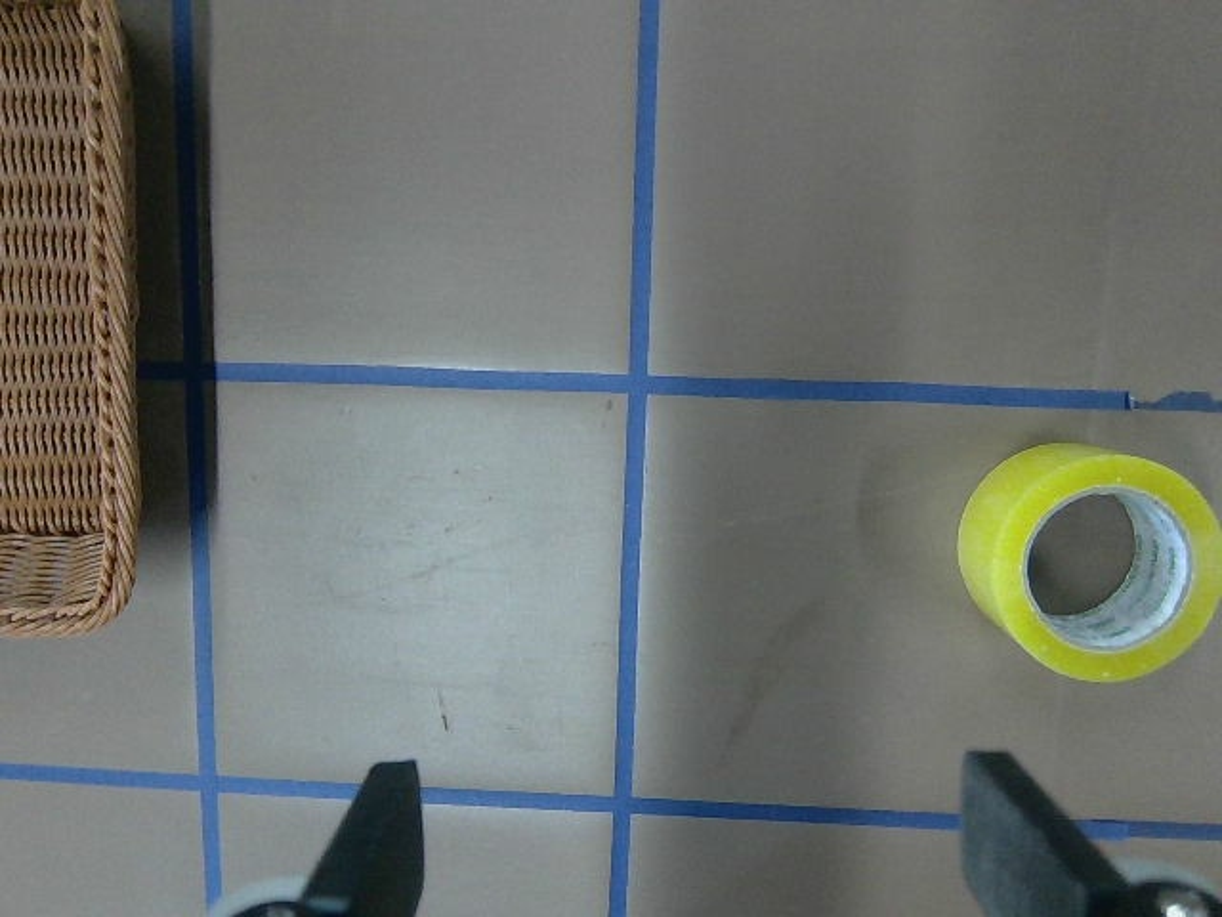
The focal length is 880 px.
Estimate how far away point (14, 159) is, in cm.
44.4
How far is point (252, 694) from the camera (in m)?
0.50
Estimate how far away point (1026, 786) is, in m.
0.13
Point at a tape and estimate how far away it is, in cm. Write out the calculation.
Position in the image: (1159, 610)
Opposite edges: (1063, 673), (1116, 454)
Size in pixels = sqrt((1116 - 1063)^2 + (673 - 454)^2) = 225 px
Physical size: about 10.8 cm
Depth = focal length * physical size / size in pixels = 880 * 10.8 / 225 = 42.2 cm
